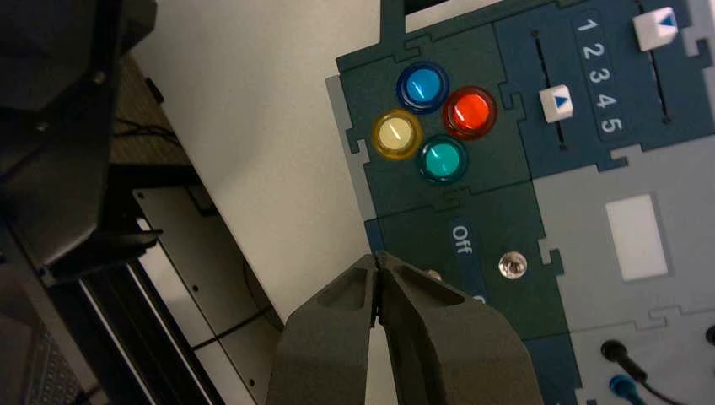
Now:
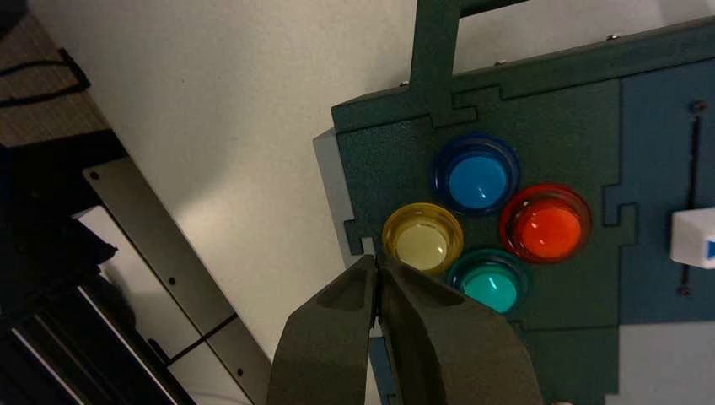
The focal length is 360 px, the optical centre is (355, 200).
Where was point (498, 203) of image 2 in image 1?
[439, 102]
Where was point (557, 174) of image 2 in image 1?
[470, 80]
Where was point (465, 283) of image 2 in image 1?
[426, 156]
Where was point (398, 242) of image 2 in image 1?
[381, 135]
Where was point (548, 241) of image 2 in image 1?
[471, 120]
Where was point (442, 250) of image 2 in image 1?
[409, 135]
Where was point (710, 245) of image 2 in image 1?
[556, 98]
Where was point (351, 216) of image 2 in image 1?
[350, 126]
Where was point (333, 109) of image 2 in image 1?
[337, 59]
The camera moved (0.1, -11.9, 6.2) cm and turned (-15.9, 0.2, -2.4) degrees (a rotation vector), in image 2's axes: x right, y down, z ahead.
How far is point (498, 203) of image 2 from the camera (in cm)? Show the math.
Match in image 1: (439, 102)
Lens distortion: small
Corrected for the turn = (439, 102) rotated by (15.9, -0.2, 2.4) degrees = (455, -13)
Disparity in y = -13 − 203 = -216 px
Pixels from centre = -13 − 200 = -213 px
Depth = (focal length × move down − pixels from centre × move ahead) ÷ disparity = (360 × (-11.9) − (-213) × 6.2) ÷ (-216) = (-4284 − (-1320.6)) ÷ (-216) = -2963.4 ÷ (-216) = 13.7 cm
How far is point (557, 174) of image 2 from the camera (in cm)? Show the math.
Match in image 1: (470, 80)
Lens distortion: small
Corrected for the turn = (470, 80) rotated by (15.9, -0.2, 2.4) degrees = (493, -40)
Disparity in y = -40 − 174 = -214 px
Pixels from centre = -40 − 200 = -240 px
Depth = (focal length × move down − pixels from centre × move ahead) ÷ disparity = (360 × (-11.9) − (-240) × 6.2) ÷ (-214) = (-4284 − (-1488)) ÷ (-214) = -2796 ÷ (-214) = 13.1 cm
